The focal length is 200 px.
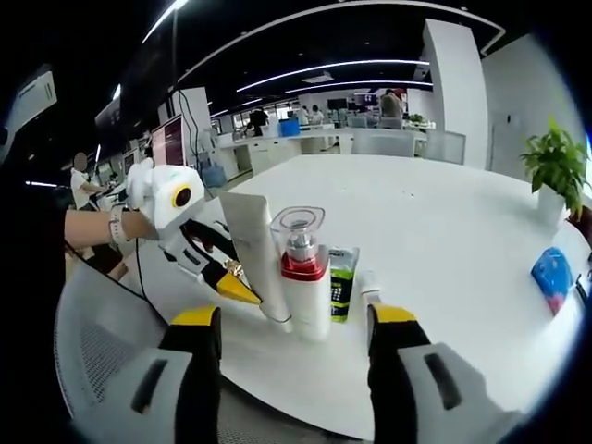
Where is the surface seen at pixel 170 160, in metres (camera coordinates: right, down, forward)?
(-0.505, -0.251, 0.657)

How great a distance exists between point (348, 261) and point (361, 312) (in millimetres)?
104

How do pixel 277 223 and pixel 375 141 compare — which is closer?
pixel 277 223

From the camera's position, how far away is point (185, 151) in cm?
60.2

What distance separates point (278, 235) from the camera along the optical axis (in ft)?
0.491

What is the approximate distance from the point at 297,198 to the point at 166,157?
0.588m

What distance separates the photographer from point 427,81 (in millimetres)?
3354

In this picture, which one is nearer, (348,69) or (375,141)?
(375,141)

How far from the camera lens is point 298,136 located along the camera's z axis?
8.568 feet

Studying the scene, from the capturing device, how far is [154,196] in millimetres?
155

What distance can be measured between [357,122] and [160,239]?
3.914 metres

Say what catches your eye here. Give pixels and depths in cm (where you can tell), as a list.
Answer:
- green-and-black packet (342, 277): 28.8 cm
- potted plant (558, 166)
- white squeeze tube (252, 250): 16.5 cm
- small white tube (370, 286): 23.6 cm

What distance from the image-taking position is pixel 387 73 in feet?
12.709

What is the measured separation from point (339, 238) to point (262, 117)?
4.410 m

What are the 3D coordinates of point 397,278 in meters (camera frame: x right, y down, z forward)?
(0.162, 0.090, 0.267)

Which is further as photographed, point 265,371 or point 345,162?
point 345,162

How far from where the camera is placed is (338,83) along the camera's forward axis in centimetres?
470.7

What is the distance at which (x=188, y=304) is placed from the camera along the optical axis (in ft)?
0.920
